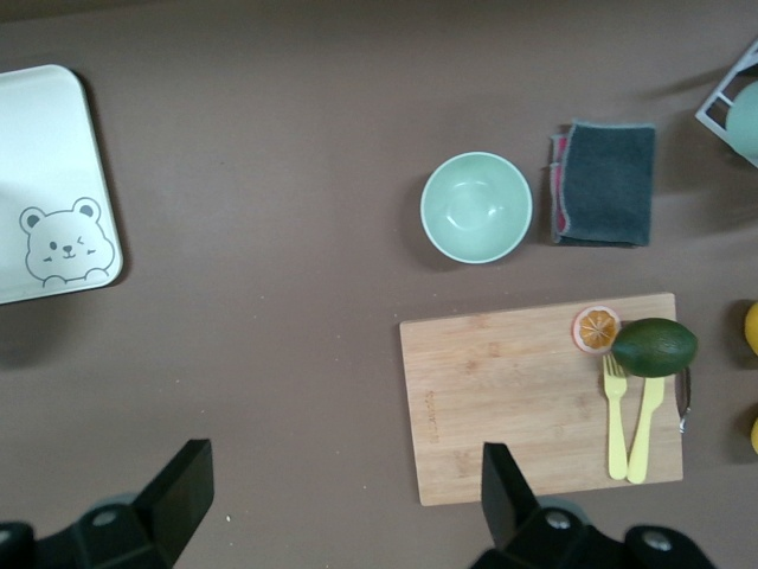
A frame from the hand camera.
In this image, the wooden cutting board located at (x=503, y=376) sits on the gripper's right.
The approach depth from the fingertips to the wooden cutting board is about 38.4cm.
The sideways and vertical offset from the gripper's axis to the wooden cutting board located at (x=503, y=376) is 16.3cm to the right and 9.5cm down.
